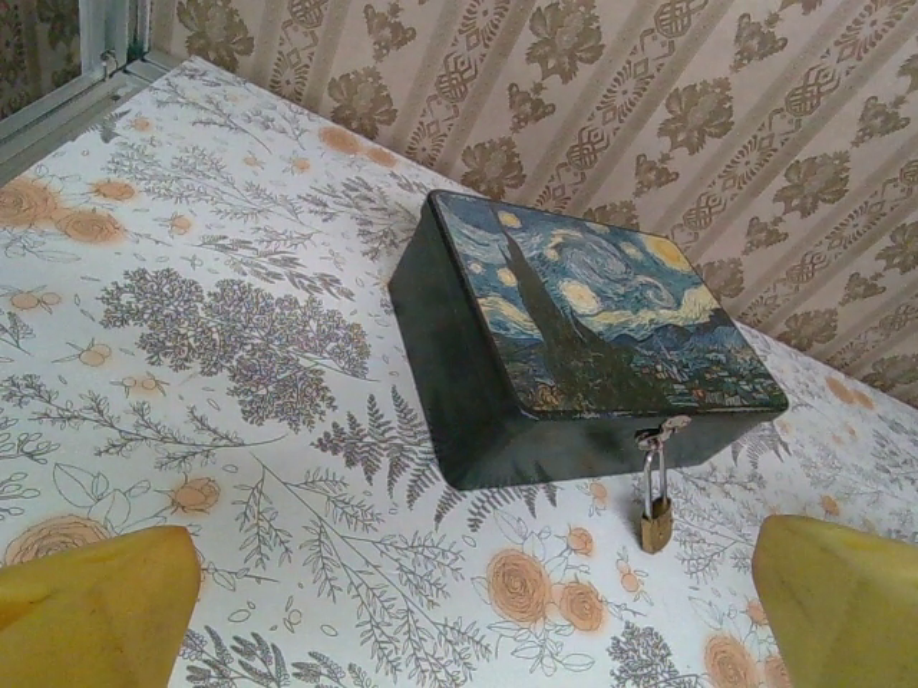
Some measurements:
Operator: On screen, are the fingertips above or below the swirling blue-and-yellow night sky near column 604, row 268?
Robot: Below.
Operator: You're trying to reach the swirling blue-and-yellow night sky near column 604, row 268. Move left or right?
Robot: right
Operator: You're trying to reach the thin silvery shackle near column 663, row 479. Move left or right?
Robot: right
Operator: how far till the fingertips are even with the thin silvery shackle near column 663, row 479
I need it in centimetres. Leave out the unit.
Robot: 21.9
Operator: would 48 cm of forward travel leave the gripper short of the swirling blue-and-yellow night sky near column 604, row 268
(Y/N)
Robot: N.
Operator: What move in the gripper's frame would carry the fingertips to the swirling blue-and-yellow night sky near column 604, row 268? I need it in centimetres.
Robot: right: 9.8, down: 5.4, forward: 31.4
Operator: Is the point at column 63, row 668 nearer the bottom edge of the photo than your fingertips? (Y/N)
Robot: Y.
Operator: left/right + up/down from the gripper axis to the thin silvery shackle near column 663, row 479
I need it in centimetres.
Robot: right: 12.7, down: 16.5
